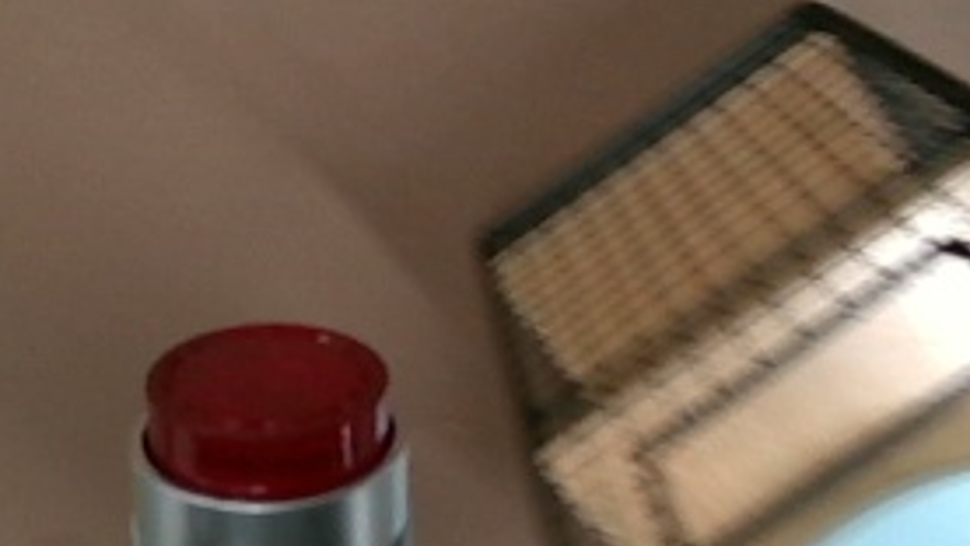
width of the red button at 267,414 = 0.9in
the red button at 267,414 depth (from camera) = 5.0in
